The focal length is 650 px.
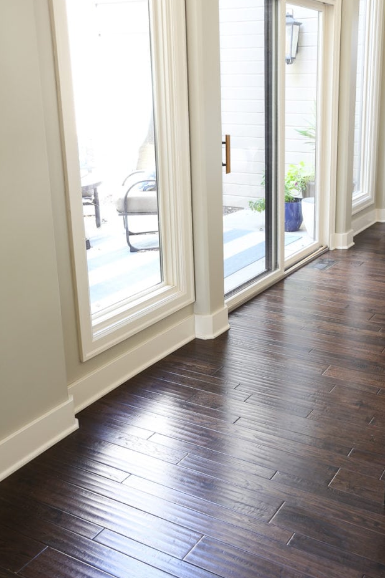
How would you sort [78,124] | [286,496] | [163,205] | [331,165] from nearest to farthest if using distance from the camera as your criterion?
[286,496]
[78,124]
[163,205]
[331,165]

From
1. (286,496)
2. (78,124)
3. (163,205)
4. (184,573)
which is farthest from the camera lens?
(163,205)

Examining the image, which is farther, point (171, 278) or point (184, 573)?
point (171, 278)

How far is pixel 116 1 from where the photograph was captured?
3.19 m

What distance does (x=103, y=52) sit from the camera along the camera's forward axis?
3.14 m

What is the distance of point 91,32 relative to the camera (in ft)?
9.98

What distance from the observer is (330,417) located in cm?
294

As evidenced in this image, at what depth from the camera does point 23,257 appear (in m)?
2.52

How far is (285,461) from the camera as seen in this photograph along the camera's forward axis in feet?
8.58

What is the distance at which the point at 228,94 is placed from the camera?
412 centimetres

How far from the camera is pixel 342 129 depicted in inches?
221

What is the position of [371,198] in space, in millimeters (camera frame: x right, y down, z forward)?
(1841, -928, 6735)

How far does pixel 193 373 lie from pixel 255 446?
2.57ft

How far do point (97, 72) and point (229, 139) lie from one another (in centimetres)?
103

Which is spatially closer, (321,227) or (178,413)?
(178,413)

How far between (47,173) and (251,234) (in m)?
2.30

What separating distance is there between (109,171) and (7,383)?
49.4 inches

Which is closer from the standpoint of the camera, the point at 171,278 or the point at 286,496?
the point at 286,496

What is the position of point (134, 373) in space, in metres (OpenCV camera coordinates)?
(-0.31, 0.44, 3.44)

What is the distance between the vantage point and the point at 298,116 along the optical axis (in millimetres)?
5149

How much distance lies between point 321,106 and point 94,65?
2843 millimetres

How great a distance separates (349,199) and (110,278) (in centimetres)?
315

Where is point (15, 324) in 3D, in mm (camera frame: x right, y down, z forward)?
(-686, 138, 2531)
